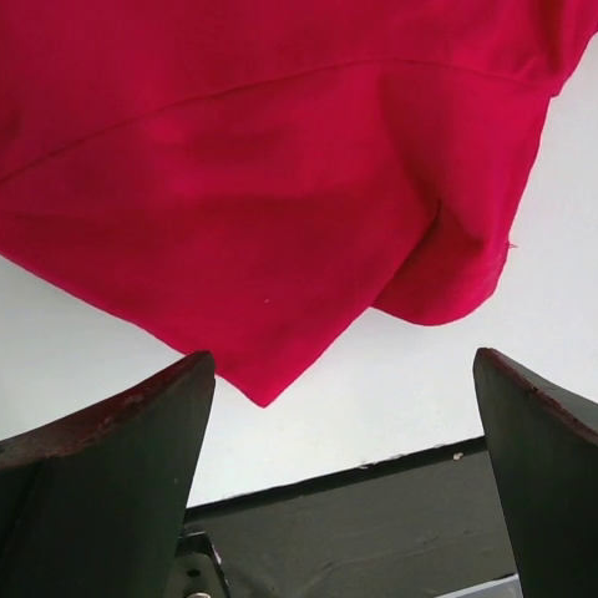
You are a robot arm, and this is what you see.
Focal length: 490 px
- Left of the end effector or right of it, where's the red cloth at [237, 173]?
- left
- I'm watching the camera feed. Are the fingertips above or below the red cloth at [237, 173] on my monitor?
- below
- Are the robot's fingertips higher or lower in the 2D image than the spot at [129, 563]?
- higher
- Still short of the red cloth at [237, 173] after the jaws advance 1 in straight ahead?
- yes
